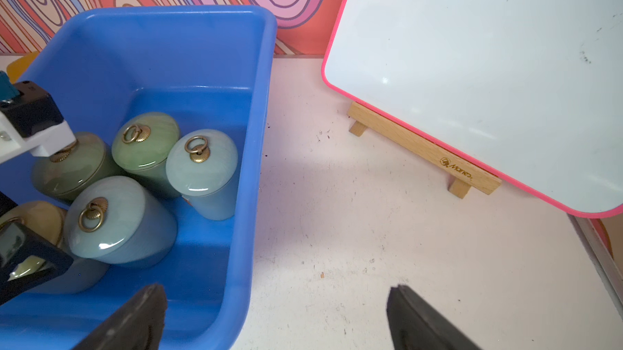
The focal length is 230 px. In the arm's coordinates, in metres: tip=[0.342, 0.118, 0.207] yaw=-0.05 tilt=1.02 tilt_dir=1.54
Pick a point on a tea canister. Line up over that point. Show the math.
Tea canister: at (120, 228)
Going straight down, the gripper lands at: (288, 315)
Offset right in the picture ≈ -0.160 m
Offset up in the picture ≈ 0.062 m
Picture right, in the arm's axes = (cos(yaw), sin(yaw)) = (cos(-0.05), sin(-0.05)) = (0.999, -0.050)
Picture up, in the arm's axes = (-sin(yaw), cos(yaw)) = (0.050, 0.999)
Move = offset right · picture right + offset up · picture up = -0.160 · (0.999, -0.050) + 0.062 · (0.050, 0.999) = (-0.157, 0.070) m
Target = tip + move = (0.342, 0.118) + (-0.157, 0.070) = (0.185, 0.188) m
Distance to move = √((-0.157)² + 0.070²) = 0.172 m
Lined up already (within 0.02 m)? 0.172 ≥ 0.02, so no
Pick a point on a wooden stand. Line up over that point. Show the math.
Wooden stand: at (469, 175)
Going straight down, the gripper lands at: (288, 315)
Offset right in the picture ≈ 0.220 m
Offset up in the picture ≈ 0.136 m
Picture right, in the arm's axes = (cos(yaw), sin(yaw)) = (cos(-0.05), sin(-0.05)) = (0.999, -0.050)
Picture up, in the arm's axes = (-sin(yaw), cos(yaw)) = (0.050, 0.999)
Move = offset right · picture right + offset up · picture up = 0.220 · (0.999, -0.050) + 0.136 · (0.050, 0.999) = (0.227, 0.125) m
Target = tip + move = (0.342, 0.118) + (0.227, 0.125) = (0.569, 0.243) m
Distance to move = √(0.227² + 0.125²) = 0.259 m
Lined up already (within 0.02 m)? 0.259 ≥ 0.02, so no
